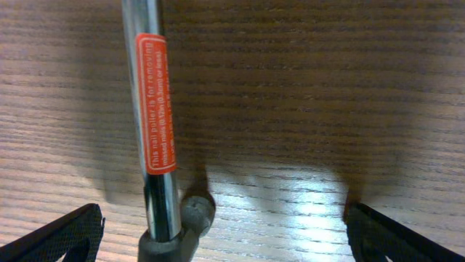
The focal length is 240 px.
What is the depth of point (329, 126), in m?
0.085
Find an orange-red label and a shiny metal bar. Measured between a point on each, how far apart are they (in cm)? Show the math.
Orange-red label: pixel (150, 43), depth ≈ 5.5 cm
Shiny metal bar: pixel (141, 10), depth ≈ 5.3 cm
Gap in the image plane ≈ 0.7 cm
Depth gap = 5.5 - 5.3 = 0.2 cm
Total distance = √(gap in the image plane² + depth gap²) = √(0.7² + 0.2²) = 0.7 cm
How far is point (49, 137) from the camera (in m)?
0.099
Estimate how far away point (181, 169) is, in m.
0.098
